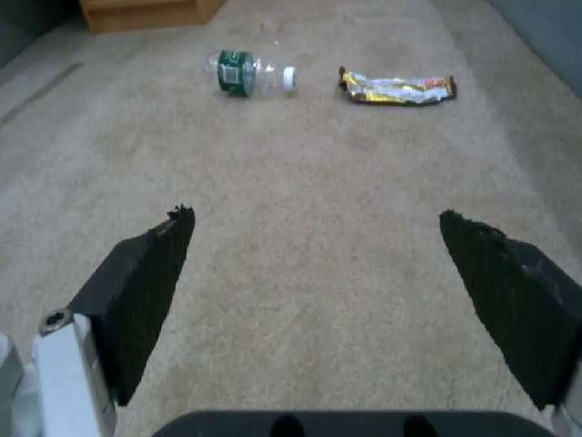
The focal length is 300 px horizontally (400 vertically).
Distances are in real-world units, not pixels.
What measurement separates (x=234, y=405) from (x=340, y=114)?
385 millimetres

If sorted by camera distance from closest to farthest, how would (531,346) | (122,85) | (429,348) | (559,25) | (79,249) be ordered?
1. (531,346)
2. (429,348)
3. (79,249)
4. (559,25)
5. (122,85)

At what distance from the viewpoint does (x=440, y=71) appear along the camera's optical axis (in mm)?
566

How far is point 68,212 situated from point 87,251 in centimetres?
8.9

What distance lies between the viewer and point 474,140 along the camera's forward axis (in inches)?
16.86

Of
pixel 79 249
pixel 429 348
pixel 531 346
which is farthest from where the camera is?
pixel 79 249

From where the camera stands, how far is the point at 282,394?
24.6 cm

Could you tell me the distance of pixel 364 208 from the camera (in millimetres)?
367

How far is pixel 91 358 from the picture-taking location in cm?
7.1

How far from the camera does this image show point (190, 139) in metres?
0.504

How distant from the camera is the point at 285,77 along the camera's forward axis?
1.796 ft

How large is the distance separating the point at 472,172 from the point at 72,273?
0.508 m

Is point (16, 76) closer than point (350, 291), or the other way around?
point (350, 291)

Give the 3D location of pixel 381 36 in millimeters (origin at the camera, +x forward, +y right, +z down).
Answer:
(700, 212, -326)

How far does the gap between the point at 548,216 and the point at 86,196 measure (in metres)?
0.603

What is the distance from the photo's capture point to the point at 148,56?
781 millimetres

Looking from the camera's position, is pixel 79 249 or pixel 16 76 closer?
pixel 79 249

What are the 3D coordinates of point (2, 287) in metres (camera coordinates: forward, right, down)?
(0.344, -0.338, 0.059)

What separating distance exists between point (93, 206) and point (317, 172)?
0.323 metres

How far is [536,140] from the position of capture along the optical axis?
41.5 cm

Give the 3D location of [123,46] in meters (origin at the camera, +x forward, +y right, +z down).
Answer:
(0.850, -0.489, -0.376)

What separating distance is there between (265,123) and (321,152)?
12.3 centimetres

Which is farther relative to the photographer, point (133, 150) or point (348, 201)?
point (133, 150)
